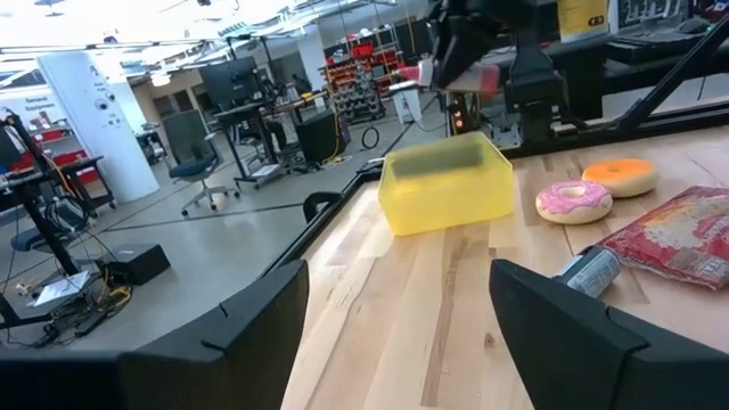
Query: In a sideways sweep starting at the far left edge of the camera view, does the gripper line up with the pink donut at 575,201 after or before its current spot?
[A] before
[B] after
Result: B
Query: Suppose the pink donut at 575,201 stays put and the gripper edges left from the camera's view. Does the gap between them shrink?
[A] yes
[B] no
Result: B
